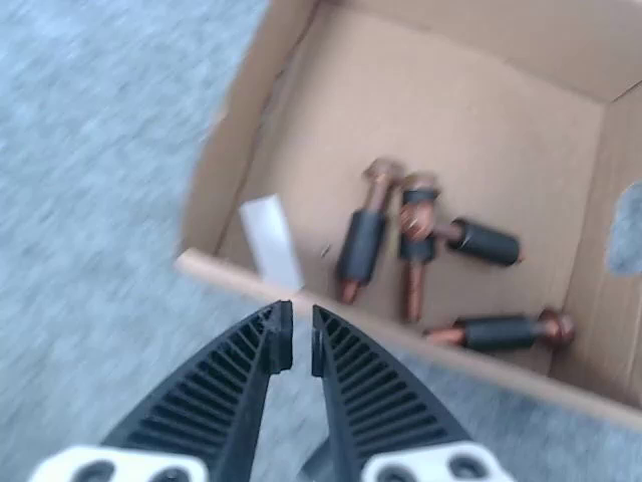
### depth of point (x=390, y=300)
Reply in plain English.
Relative to the camera, point (x=390, y=300) sits at a depth of 23.3 centimetres.

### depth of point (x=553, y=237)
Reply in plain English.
Relative to the camera, point (x=553, y=237) sits at a depth of 25.1 centimetres.

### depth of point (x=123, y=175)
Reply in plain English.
Relative to the camera, point (x=123, y=175) sits at a depth of 22.6 centimetres.

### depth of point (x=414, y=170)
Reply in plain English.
Relative to the camera, point (x=414, y=170) sits at a depth of 24.7 centimetres.

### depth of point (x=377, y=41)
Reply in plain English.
Relative to the camera, point (x=377, y=41) sits at a depth of 25.8 centimetres.

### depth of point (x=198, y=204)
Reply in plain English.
Relative to the camera, point (x=198, y=204) sits at a depth of 17.2 centimetres.

